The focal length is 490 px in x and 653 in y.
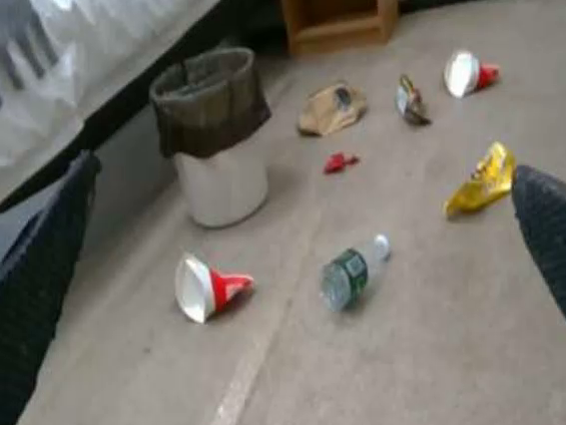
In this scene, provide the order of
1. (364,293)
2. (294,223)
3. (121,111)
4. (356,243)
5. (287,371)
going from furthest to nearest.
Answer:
(121,111)
(294,223)
(356,243)
(364,293)
(287,371)

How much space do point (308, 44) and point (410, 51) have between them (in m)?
0.449

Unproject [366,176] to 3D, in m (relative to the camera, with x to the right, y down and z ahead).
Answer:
(0.195, -0.062, 1.162)

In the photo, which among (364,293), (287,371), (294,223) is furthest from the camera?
(294,223)

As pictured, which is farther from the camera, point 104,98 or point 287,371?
point 104,98

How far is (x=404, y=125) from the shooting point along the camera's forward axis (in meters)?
1.317

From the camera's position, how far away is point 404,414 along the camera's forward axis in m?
0.667

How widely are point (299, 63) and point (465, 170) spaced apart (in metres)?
0.996

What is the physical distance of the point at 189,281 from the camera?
903mm

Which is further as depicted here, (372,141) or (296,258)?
(372,141)

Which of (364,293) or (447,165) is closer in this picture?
(364,293)

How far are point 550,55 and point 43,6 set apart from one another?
1332mm

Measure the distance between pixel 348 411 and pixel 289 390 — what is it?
98mm

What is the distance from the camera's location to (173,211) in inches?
50.08

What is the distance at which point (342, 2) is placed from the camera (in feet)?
6.925

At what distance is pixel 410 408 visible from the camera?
670 mm

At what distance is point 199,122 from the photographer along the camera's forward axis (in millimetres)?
1033

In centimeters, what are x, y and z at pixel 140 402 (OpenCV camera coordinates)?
(-23.2, 23.2, 80.3)

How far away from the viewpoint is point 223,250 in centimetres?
108.0

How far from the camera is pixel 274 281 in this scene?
0.955m

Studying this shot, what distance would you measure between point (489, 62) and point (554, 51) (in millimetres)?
176

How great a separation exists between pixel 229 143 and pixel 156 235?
0.283m

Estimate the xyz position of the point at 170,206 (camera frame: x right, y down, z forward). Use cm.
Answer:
(-29.6, -1.0, 129.4)
